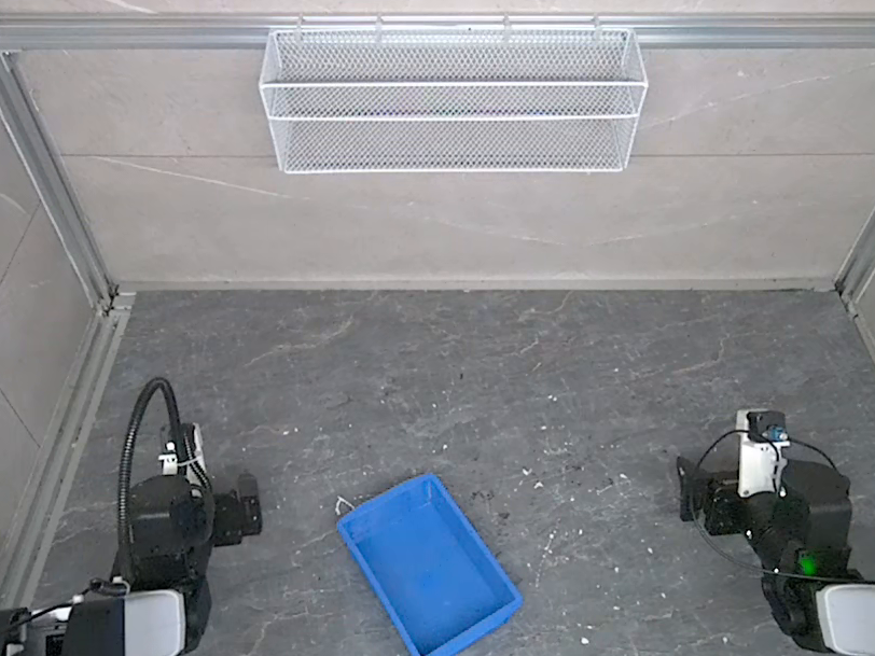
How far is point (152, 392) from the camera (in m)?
0.714
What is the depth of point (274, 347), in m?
1.165
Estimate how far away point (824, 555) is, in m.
0.728
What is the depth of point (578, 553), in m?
0.952
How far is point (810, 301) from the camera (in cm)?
123.7
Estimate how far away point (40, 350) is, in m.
1.116
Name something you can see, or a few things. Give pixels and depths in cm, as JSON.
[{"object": "white wire mesh basket", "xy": [378, 93], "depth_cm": 92.8}, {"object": "blue plastic bin", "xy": [416, 548], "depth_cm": 94.1}]
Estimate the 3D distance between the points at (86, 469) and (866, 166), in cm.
115.0
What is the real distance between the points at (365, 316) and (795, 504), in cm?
67.8
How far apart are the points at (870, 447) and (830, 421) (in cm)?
5.8
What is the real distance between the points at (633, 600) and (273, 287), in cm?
71.9
